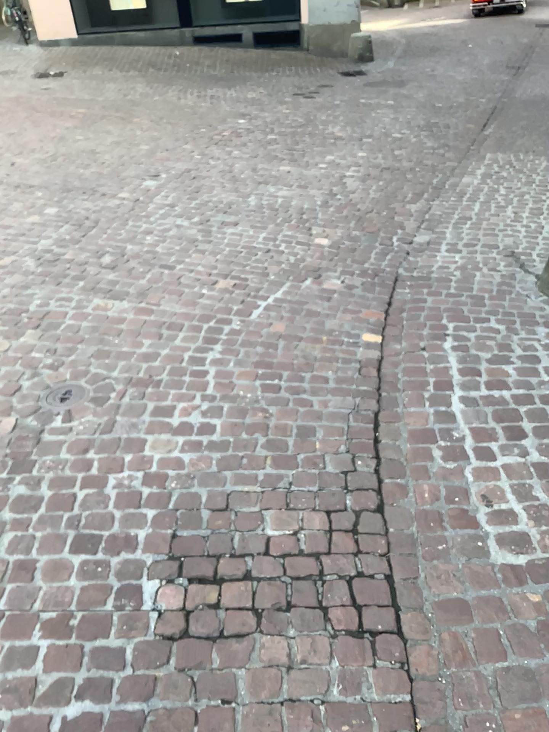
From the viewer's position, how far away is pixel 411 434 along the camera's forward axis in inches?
93.4

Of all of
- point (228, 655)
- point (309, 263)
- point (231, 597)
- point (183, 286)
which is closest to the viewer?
point (228, 655)

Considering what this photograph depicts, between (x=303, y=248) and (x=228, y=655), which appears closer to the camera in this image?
(x=228, y=655)

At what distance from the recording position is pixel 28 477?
7.18 ft

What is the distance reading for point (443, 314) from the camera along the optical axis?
127 inches

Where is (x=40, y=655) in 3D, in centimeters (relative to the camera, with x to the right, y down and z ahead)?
(-61, 77, 160)

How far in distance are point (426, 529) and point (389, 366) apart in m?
1.00

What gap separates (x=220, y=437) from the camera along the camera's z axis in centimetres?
238

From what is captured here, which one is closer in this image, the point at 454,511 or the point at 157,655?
the point at 157,655

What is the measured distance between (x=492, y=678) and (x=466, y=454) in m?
0.86

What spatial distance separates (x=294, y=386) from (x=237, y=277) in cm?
120

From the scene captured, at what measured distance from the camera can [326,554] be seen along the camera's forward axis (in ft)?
6.15

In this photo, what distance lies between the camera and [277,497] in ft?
6.88

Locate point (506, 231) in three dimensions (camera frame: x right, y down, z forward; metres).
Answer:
(1.59, -0.86, 4.21)

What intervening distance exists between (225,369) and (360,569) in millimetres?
1226

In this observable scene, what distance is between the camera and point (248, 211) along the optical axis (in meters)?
4.72

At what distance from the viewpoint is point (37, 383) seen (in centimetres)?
272

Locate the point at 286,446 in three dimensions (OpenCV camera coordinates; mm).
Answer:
(48, 333, 2330)

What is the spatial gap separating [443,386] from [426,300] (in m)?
0.88

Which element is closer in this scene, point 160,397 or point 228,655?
point 228,655

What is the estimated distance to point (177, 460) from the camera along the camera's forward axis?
2268 mm

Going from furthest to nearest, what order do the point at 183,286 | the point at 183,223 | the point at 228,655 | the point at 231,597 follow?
the point at 183,223 > the point at 183,286 > the point at 231,597 > the point at 228,655

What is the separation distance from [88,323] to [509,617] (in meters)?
2.37
